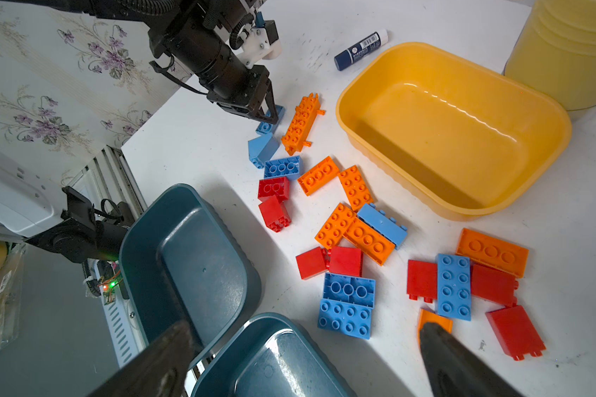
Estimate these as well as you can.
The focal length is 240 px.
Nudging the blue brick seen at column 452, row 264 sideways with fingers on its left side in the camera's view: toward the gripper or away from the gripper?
away from the gripper
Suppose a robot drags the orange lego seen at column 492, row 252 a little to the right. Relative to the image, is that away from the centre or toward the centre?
away from the centre
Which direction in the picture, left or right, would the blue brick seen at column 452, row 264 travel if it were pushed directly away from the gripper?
right
